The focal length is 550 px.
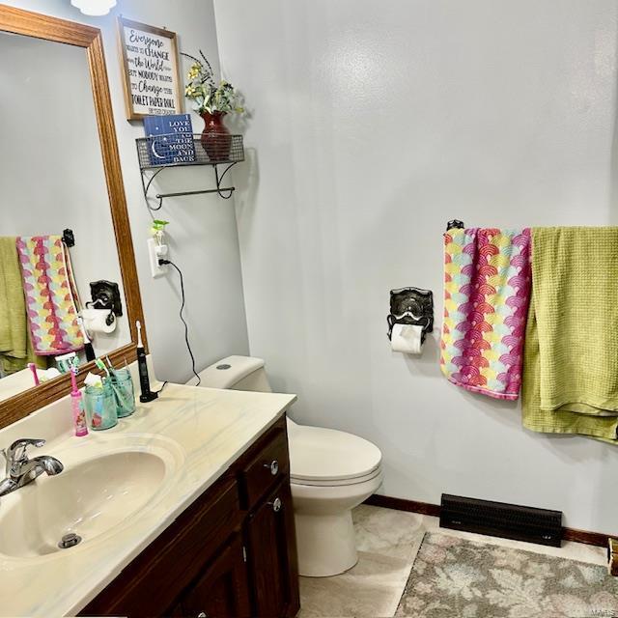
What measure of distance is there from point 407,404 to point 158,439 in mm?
1137

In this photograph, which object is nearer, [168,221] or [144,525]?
[144,525]

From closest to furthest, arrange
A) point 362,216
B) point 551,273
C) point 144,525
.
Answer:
point 144,525, point 551,273, point 362,216

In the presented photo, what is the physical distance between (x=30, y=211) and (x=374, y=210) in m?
1.19

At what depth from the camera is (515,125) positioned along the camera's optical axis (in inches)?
72.2

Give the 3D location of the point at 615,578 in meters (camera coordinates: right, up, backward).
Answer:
(1.07, -0.94, -1.90)

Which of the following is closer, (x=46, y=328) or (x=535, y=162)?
(x=46, y=328)

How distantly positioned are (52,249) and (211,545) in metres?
0.91

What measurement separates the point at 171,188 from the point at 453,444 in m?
1.49

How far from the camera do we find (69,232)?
1.58 m

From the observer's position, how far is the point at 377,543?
7.16ft

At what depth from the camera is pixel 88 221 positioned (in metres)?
1.64

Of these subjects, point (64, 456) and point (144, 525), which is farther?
point (64, 456)

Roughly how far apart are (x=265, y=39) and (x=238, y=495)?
1679 mm

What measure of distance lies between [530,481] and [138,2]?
7.28 ft

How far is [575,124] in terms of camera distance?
5.79ft

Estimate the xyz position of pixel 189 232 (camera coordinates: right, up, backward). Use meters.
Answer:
(-0.46, 0.29, -2.09)

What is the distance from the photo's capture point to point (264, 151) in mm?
2217

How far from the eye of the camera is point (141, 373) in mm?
1705

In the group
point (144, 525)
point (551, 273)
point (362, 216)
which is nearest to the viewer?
point (144, 525)

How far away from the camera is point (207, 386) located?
204cm

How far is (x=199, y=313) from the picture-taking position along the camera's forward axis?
85.4 inches

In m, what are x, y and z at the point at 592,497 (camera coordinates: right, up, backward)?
(1.06, -0.70, -2.03)
